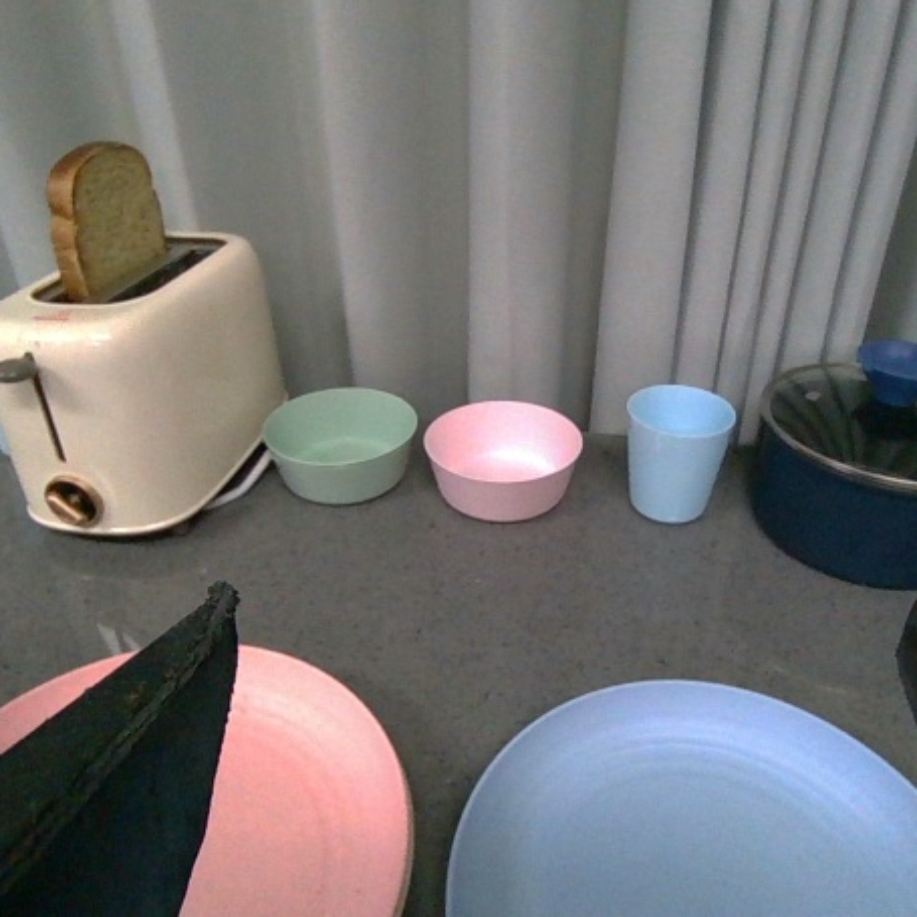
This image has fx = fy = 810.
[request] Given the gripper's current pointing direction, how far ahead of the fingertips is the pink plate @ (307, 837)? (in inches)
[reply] The pink plate @ (307, 837): 6 inches.
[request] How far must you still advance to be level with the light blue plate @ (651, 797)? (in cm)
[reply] It's 17 centimeters.
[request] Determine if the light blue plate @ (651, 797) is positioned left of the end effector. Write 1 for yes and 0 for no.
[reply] 0
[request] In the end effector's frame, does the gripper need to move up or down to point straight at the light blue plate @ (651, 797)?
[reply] It's down in the gripper's frame.
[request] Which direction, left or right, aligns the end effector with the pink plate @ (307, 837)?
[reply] Left, that's it.
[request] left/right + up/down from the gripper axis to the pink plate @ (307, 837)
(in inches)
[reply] Move the gripper 4 inches left and 10 inches down.
